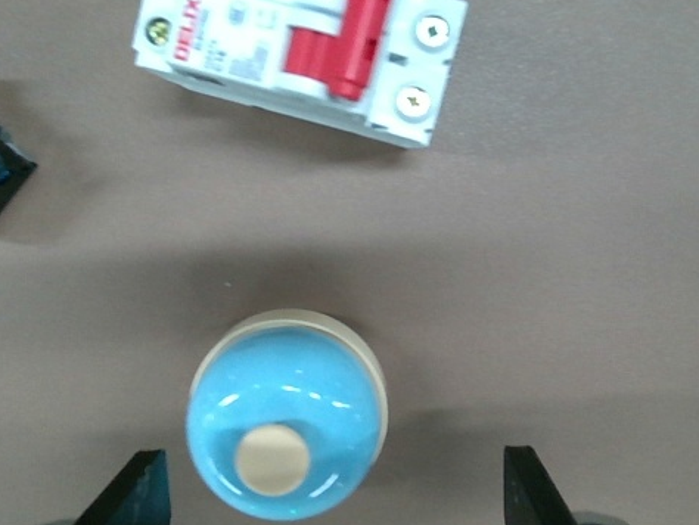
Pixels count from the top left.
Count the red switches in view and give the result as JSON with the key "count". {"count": 1}
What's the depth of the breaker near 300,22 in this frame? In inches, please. Roughly 4 in.
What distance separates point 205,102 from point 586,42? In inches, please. Approximately 5 in.
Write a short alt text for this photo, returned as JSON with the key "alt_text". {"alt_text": "Overhead view of a round blue and cream object and a white circuit breaker with a red switch on a grey-brown surface"}
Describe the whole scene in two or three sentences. A camera looks down on a plain grey-brown surface, with a shiny blue rounded object with a cream rim and centre near the bottom and a white circuit breaker with a red switch at the top. Part of a dark object shows at the left edge. Two dark gripper fingers reach in from the bottom of the frame.
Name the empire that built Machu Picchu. The Inca Empire built Machu Picchu.
